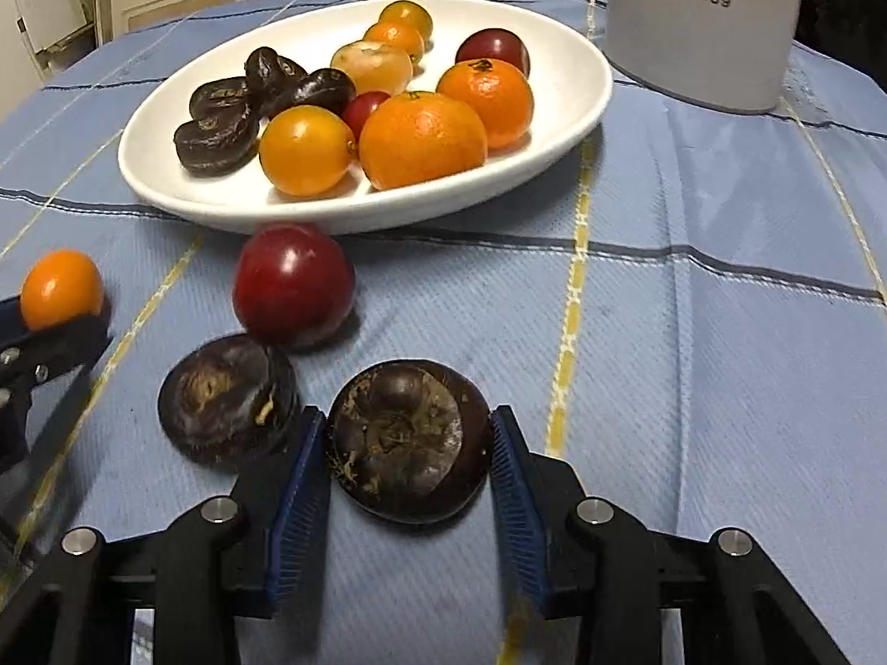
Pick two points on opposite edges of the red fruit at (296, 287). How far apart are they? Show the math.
Physical size ≈ 3.7 cm
Edge pixels: (235, 275), (354, 299)
Size in the image = √((354 - 235)² + (299 - 275)²) = 121 px
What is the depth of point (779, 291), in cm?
15.1
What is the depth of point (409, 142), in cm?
15.9
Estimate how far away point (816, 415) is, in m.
0.12
